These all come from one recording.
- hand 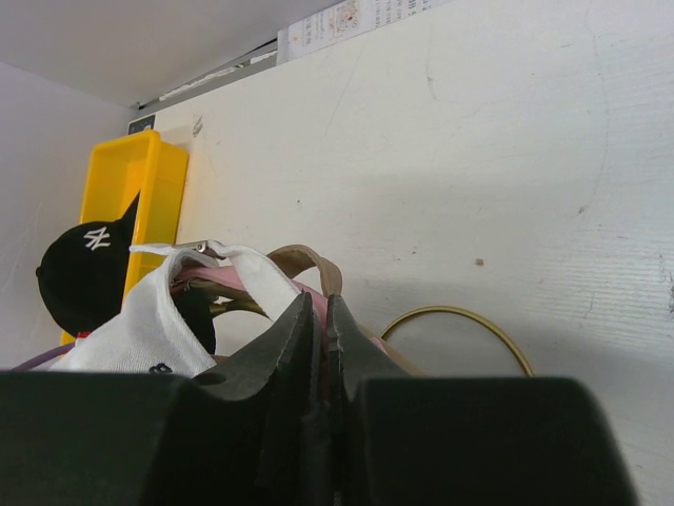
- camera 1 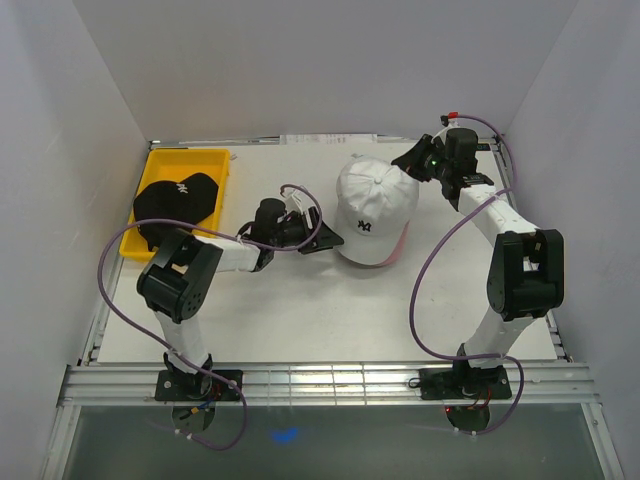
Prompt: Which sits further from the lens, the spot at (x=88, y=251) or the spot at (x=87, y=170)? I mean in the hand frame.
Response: spot at (x=87, y=170)

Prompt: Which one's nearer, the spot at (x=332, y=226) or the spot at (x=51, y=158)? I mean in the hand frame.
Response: spot at (x=332, y=226)

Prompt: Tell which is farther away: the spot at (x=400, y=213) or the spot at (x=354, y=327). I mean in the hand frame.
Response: spot at (x=400, y=213)

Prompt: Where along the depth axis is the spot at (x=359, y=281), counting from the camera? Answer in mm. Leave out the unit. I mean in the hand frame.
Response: 371

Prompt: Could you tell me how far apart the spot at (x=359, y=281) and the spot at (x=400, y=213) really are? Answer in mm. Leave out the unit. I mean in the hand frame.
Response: 71

